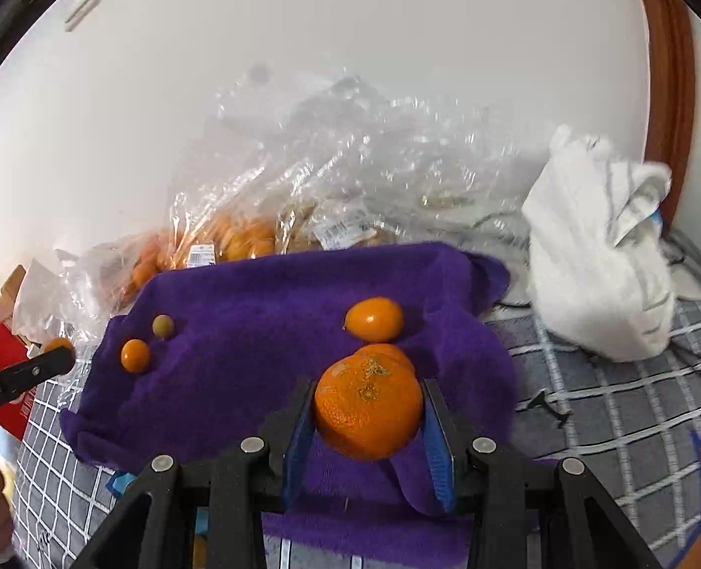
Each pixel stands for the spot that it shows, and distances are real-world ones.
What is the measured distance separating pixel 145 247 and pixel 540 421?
49.7cm

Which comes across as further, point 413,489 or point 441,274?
point 441,274

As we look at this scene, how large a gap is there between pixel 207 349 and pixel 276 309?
0.075m

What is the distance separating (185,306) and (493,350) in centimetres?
29.6

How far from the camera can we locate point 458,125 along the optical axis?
0.881 ft

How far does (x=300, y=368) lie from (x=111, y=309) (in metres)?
0.291

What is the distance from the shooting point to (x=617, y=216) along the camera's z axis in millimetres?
151

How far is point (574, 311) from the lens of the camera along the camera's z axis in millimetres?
159

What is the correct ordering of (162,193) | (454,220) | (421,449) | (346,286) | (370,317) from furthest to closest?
(162,193), (454,220), (346,286), (370,317), (421,449)

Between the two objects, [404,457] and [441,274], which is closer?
[404,457]

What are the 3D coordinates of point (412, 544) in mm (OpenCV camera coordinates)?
(26, 113, 96)

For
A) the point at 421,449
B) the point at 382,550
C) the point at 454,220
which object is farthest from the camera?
the point at 454,220

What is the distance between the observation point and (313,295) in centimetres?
26.8

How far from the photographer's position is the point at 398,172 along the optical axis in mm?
302

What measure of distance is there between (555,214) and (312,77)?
294 mm

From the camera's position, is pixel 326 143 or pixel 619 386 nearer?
pixel 619 386

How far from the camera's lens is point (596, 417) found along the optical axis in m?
0.133

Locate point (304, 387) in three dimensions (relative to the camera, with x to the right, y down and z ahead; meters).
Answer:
(-0.017, 0.037, 0.106)

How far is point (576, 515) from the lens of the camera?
0.039 meters

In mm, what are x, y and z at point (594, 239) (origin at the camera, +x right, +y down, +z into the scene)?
(157, -33, 151)

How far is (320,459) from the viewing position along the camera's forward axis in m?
0.163

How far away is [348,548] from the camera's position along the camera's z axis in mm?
111

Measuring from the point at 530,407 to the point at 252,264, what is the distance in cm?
25.7
